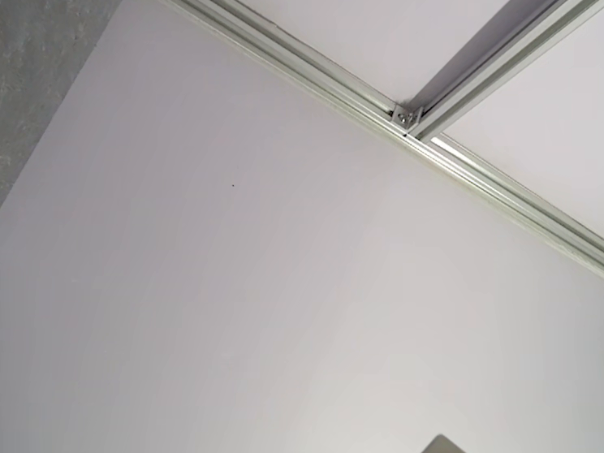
**What distance is there between point (x=561, y=350) and point (x=170, y=270)?
Options: 59.6 cm | 90.2 cm**
59.6 cm

**Looking at this photo, what's the depth of point (x=468, y=162)?
Options: 79.0 cm | 45.3 cm**
79.0 cm

**What's the depth of point (x=118, y=54) in this frame?
Options: 320.4 cm | 146.5 cm | 700.5 cm | 67.0 cm**
67.0 cm

**Calculate the distance from point (x=299, y=441) to point (x=334, y=166).
Options: 18.6 cm | 33.3 cm**
33.3 cm

**Give me the range from the camera to point (x=170, y=270).
Options: 64.1 cm | 242.9 cm | 124.8 cm**
64.1 cm

**How far is point (x=118, y=54) away from point (x=468, y=162)?
Options: 22.2 cm | 47.7 cm**
47.7 cm

